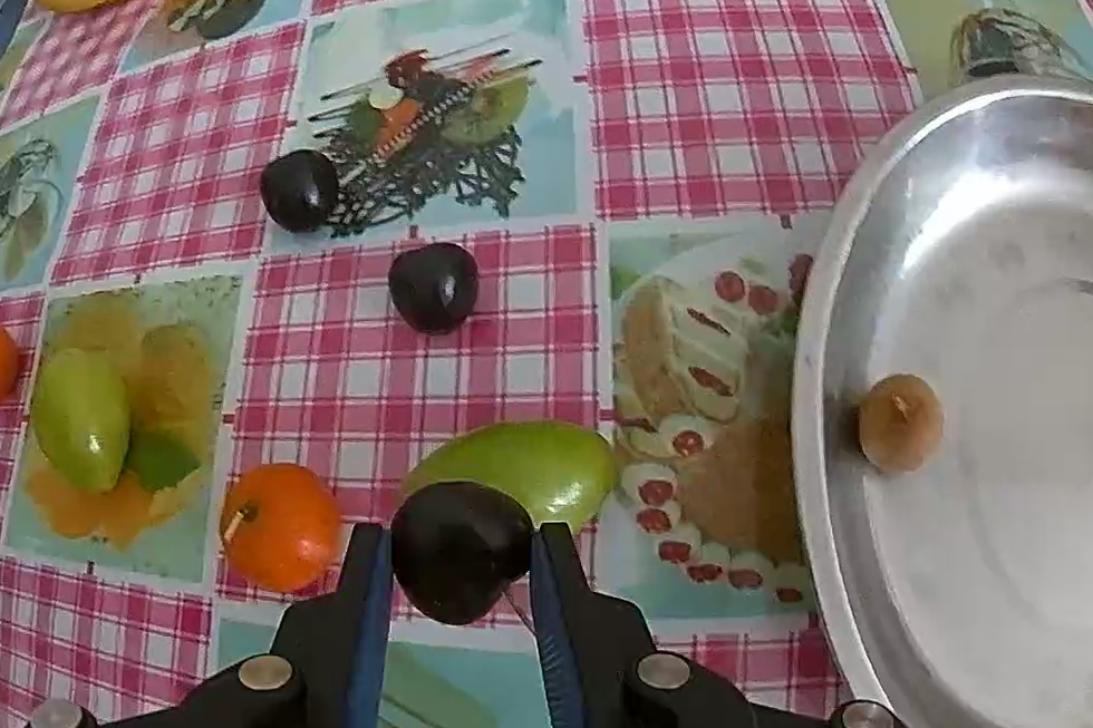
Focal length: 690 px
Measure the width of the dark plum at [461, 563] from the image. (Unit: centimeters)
2.8 cm
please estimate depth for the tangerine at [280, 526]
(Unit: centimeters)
18.1 cm
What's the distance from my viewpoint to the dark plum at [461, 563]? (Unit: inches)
4.8 in
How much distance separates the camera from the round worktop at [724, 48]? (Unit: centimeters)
21.9 cm
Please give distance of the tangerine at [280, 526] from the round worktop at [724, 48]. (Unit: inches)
8.8 in
